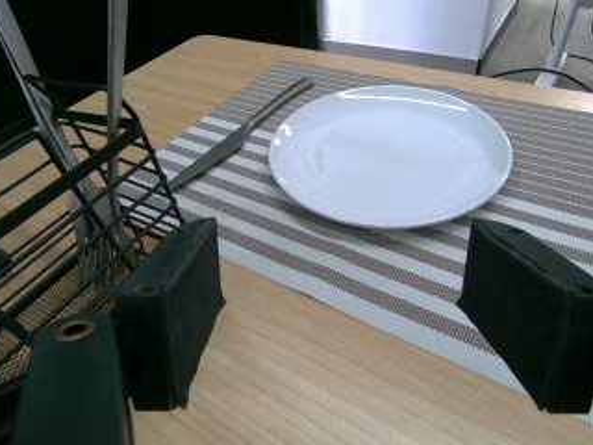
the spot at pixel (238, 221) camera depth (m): 0.323
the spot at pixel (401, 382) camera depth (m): 0.218
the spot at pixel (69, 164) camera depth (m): 0.231
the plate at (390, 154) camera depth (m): 0.353
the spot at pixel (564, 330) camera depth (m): 0.068
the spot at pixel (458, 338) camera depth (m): 0.231
